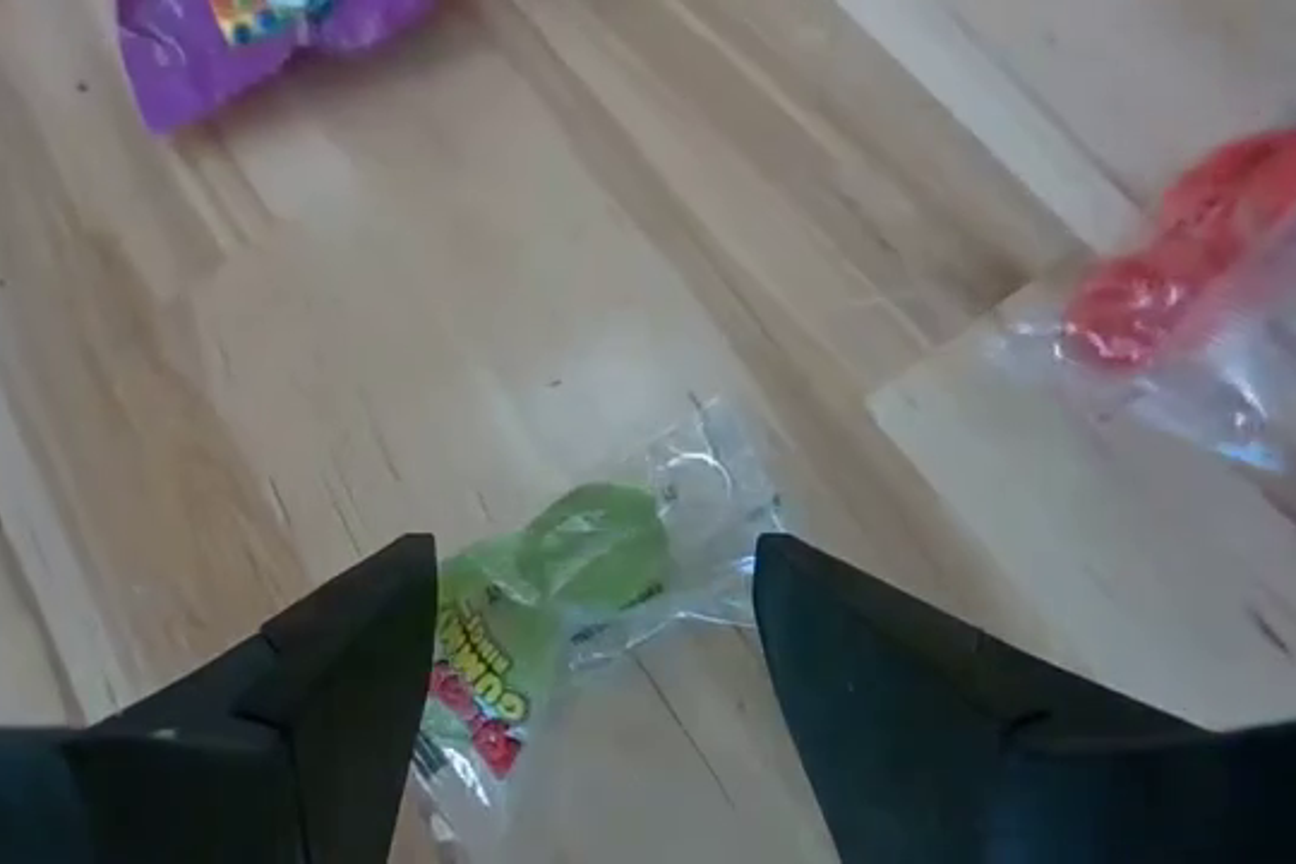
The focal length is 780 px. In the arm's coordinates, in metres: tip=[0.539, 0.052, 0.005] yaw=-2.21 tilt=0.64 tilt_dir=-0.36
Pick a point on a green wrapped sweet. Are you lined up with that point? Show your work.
Green wrapped sweet: pixel (567, 577)
Where the gripper would land if lowered vertically: (615, 580)
Offset right in the image: about -0.008 m
Offset up in the image: about 0.000 m
Image right, in the arm's axes = (cos(yaw), sin(yaw)) = (cos(-2.21), sin(-2.21)) = (-0.597, -0.803)
Image up, in the arm's axes = (-sin(yaw), cos(yaw)) = (0.803, -0.597)
Move = offset right * image right + offset up * image up = -0.008 * (-0.597, -0.803) + 0.000 * (0.803, -0.597) = (0.005, 0.006) m
Target = tip + move = (0.539, 0.052) + (0.005, 0.006) = (0.544, 0.058) m
Length of the move = sqrt(0.005^2 + 0.006^2) = 0.008 m
Lined up (within 0.02 m)? 0.008 < 0.02, so yes
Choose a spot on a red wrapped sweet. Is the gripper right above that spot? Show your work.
Red wrapped sweet: pixel (1182, 253)
Where the gripper would land if lowered vertically: (615, 580)
Offset right in the image: about 0.087 m
Offset up in the image: about 0.047 m
Image right, in the arm's axes = (cos(yaw), sin(yaw)) = (cos(-2.21), sin(-2.21)) = (-0.597, -0.803)
Image up, in the arm's axes = (-sin(yaw), cos(yaw)) = (0.803, -0.597)
Move = offset right * image right + offset up * image up = 0.087 * (-0.597, -0.803) + 0.047 * (0.803, -0.597) = (-0.014, -0.098) m
Target = tip + move = (0.539, 0.052) + (-0.014, -0.098) = (0.525, -0.046) m
Length of the move = sqrt((-0.014)^2 + (-0.098)^2) = 0.099 m
Lined up (within 0.02 m)? 0.099 >= 0.02, so no
